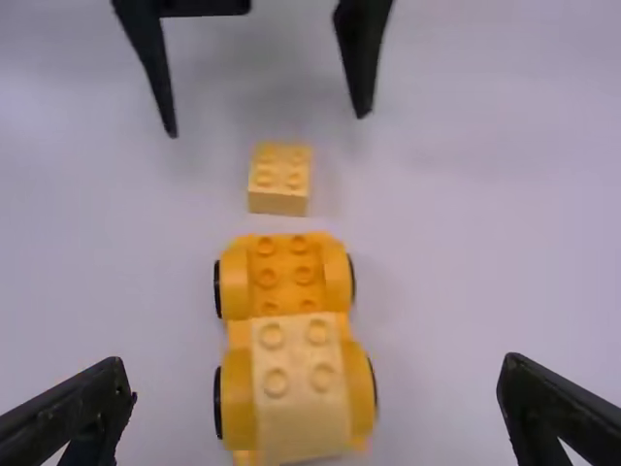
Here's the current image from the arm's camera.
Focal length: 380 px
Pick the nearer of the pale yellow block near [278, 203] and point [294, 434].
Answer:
point [294, 434]
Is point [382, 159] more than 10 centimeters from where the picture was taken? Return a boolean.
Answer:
true
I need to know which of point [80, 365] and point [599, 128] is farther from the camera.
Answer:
point [599, 128]
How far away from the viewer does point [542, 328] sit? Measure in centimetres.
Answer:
about 19.3 centimeters
